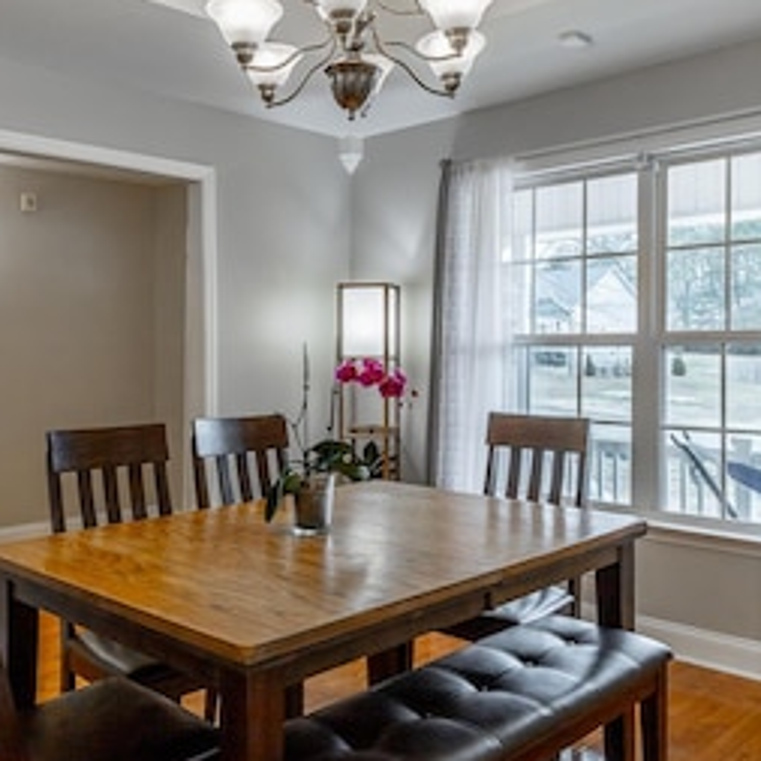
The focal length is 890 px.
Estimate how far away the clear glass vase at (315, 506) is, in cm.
236.7
